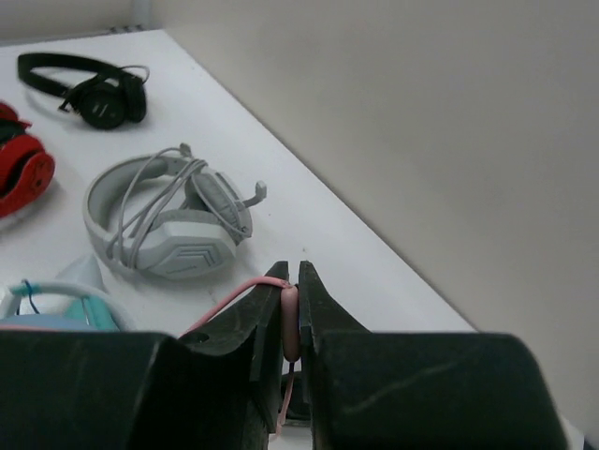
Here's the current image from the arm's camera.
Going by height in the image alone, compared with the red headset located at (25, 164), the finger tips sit lower.
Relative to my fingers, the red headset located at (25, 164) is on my left.
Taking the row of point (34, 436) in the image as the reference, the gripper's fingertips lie above it.
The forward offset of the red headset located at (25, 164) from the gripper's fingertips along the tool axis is 9 in.
